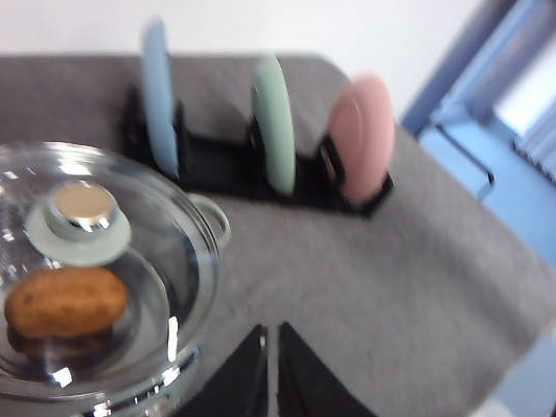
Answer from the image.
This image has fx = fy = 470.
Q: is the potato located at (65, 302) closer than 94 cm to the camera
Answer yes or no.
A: Yes.
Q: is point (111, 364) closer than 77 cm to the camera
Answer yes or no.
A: Yes.
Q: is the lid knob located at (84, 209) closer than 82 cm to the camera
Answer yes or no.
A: Yes.
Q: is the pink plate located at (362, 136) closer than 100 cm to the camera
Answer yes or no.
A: Yes.
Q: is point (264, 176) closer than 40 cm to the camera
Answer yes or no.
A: No.
